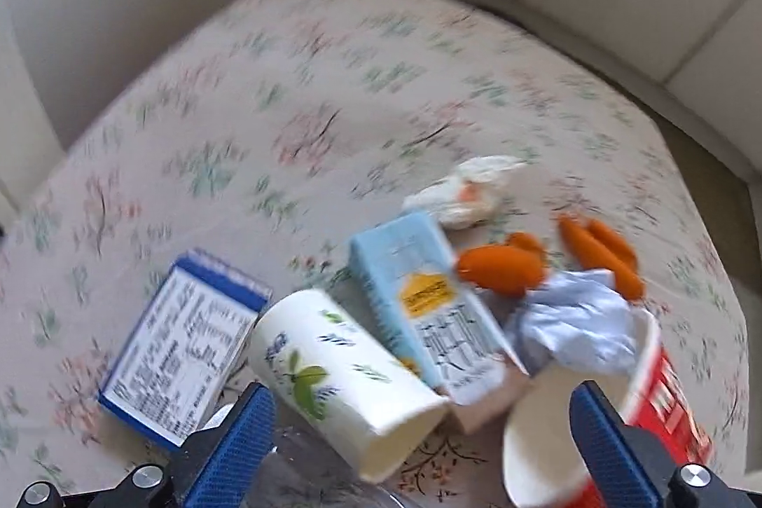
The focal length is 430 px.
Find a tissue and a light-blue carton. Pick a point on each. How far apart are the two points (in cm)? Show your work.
Tissue: pixel (468, 190), depth: about 27.2 cm
Light-blue carton: pixel (433, 310), depth: about 22.7 cm
Offset in the image plane: about 7.6 cm
Depth offset = 27.2 - 22.7 = 4.5 cm
Total distance = sqrt(offset in the image plane^2 + depth offset^2) = sqrt(7.6^2 + 4.5^2) = 8.8 cm
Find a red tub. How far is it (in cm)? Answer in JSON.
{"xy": [548, 438], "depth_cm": 21.3}
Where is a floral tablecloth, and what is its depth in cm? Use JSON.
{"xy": [314, 113], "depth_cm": 28.6}
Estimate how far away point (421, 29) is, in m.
0.353
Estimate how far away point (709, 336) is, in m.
0.333
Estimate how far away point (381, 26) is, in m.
0.343
